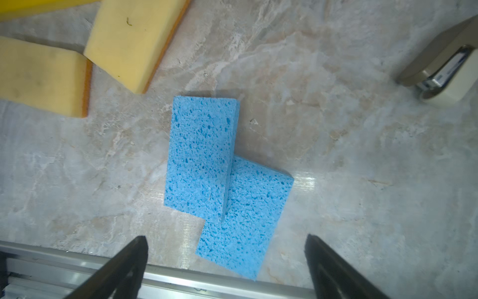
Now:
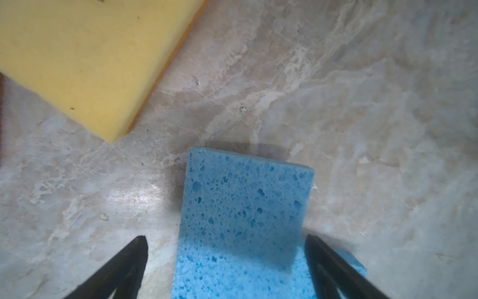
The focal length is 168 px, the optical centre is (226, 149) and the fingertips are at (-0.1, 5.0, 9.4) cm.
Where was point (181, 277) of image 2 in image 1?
[170, 174]
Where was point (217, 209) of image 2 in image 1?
[187, 129]
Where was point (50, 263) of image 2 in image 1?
[106, 171]
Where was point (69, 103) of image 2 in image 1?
[117, 73]
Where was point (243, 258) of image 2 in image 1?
[201, 157]
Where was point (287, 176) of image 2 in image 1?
[222, 104]
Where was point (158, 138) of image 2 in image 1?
[160, 95]
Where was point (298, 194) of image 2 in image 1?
[228, 114]
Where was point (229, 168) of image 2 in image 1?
[192, 104]
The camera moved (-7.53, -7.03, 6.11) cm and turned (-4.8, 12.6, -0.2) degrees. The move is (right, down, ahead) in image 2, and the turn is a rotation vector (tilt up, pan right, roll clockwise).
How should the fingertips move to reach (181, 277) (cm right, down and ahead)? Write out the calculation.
Match in image 1: (170, 174)
Lens distortion: small
Without the rotation = (170, 174) rotated by (4.8, -12.6, 0.2) degrees = (126, 161)
Parallax in y = 161 - 277 = -116 px
Pixels from centre = 161 - 149 = 12 px
Depth = (focal length * move down - pixels from centre * move ahead) / parallax = (168 * (-7.03) - 12 * 6.11) / (-116) = (-1181.04 - 73.32) / (-116) = -1254.36 / (-116) = 10.8 cm
Right of the camera ≈ -2.9 cm
Down from the camera ≈ 7.8 cm
From the fingertips = (right, down, depth) - fingertips = (-2.9, 7.8, 10.8) - (-0.1, 5.0, 9.4) = (-2.8, 2.8, 1.4) cm
Between the fingers? no
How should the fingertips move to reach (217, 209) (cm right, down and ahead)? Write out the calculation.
Match in image 1: (187, 129)
Lens distortion: small
Without the rotation = (187, 129) rotated by (4.8, -12.6, 0.2) degrees = (144, 112)
Parallax in y = 112 - 209 = -97 px
Pixels from centre = 112 - 149 = -37 px
Depth = (focal length * move down - pixels from centre * move ahead) / parallax = (168 * (-7.03) - (-37) * 6.11) / (-97) = (-1181.04 - (-226.07)) / (-97) = -954.97 / (-97) = 9.8 cm
Right of the camera ≈ -0.5 cm
Down from the camera ≈ 3.3 cm
From the fingertips = (right, down, depth) - fingertips = (-0.5, 3.3, 9.8) - (-0.1, 5.0, 9.4) = (-0.4, -1.7, 0.4) cm
Between the fingers? maybe
